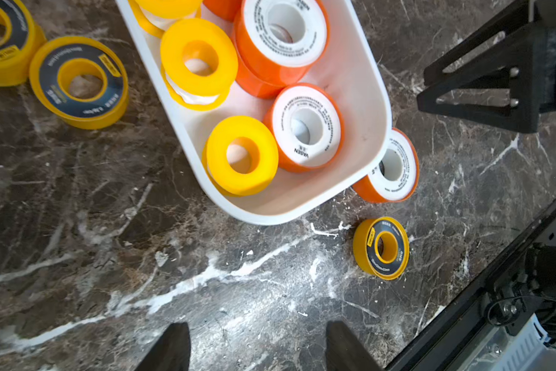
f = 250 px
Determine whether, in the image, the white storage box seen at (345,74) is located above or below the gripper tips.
The white storage box seen at (345,74) appears above the gripper tips in the image.

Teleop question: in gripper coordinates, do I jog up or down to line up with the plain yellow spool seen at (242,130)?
It's up.

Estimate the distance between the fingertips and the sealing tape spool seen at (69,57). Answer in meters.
It's 0.199 m.

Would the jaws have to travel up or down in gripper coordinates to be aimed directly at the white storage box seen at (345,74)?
You'd move up.

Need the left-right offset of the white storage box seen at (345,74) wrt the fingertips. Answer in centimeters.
It's 7.7 cm to the right.

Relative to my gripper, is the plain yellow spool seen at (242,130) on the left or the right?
I'm going with left.

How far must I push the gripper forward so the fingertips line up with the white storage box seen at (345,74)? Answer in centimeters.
17.5 cm in the pointing direction.

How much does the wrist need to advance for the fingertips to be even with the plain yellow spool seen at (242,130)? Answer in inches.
5.2 in or so.

